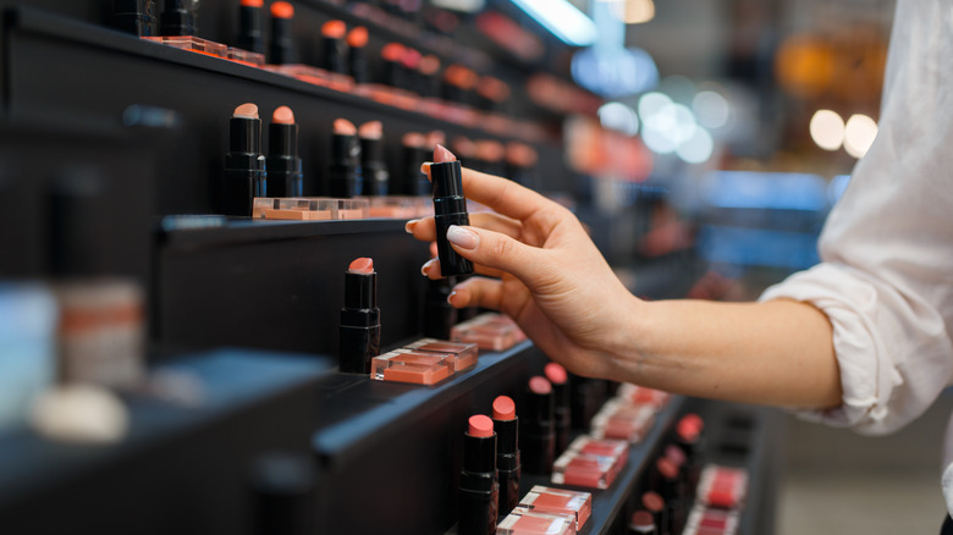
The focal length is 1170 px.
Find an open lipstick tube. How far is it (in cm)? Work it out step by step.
Position in the image: (359, 318)
Opposite edges: (356, 373), (363, 258)
Apparent span = sqrt((363 - 356)^2 + (373 - 258)^2) = 115 px
Actual span ≈ 7.0 cm
Depth = focal length * actual span / apparent span = 1170 * 7.0 / 115 = 71.2 cm
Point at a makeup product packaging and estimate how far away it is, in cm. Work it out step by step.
Position in the image: (449, 210)
Opposite edges: (442, 147), (453, 275)
Apparent span = sqrt((453 - 442)^2 + (275 - 147)^2) = 128 px
Actual span ≈ 7.9 cm
Depth = focal length * actual span / apparent span = 1170 * 7.9 / 128 = 72.2 cm
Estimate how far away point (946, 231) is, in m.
0.808
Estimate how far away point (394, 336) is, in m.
0.805
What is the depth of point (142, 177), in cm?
53.1
